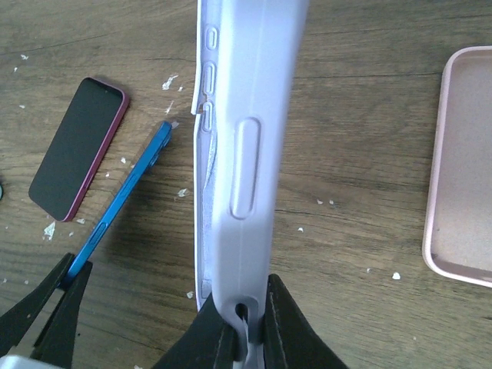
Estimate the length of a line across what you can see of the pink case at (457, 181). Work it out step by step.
True span ≈ 14.8 cm
Edge pixels: (457, 52), (457, 278)
Span in pixels = 278 - 52 = 226 px
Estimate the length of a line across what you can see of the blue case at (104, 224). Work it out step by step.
True span ≈ 14.7 cm
Edge pixels: (65, 285), (170, 124)
Span in pixels = sqrt((170 - 65)^2 + (285 - 124)^2) = 192 px
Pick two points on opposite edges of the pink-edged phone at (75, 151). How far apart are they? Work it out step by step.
True span ≈ 14.6 cm
Edge pixels: (46, 211), (109, 84)
Span in pixels = sqrt((109 - 46)^2 + (211 - 84)^2) = 142 px
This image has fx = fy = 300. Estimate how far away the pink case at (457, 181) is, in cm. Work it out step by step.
Depth = focal length * true span / span in pixels = 300 * 14.8 / 226 = 19.6 cm
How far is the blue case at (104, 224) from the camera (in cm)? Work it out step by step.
Depth = focal length * true span / span in pixels = 300 * 14.7 / 192 = 23.0 cm
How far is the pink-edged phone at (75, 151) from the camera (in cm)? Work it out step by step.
Depth = focal length * true span / span in pixels = 300 * 14.6 / 142 = 30.8 cm
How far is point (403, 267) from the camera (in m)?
0.198
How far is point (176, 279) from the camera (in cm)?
25.2
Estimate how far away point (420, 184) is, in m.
0.203
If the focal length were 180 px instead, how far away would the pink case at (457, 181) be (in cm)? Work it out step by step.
Depth = focal length * true span / span in pixels = 180 * 14.8 / 226 = 11.8 cm
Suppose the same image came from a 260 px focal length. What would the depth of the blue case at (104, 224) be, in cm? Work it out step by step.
Depth = focal length * true span / span in pixels = 260 * 14.7 / 192 = 19.9 cm
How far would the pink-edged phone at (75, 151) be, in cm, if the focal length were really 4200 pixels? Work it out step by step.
Depth = focal length * true span / span in pixels = 4200 * 14.6 / 142 = 431.8 cm
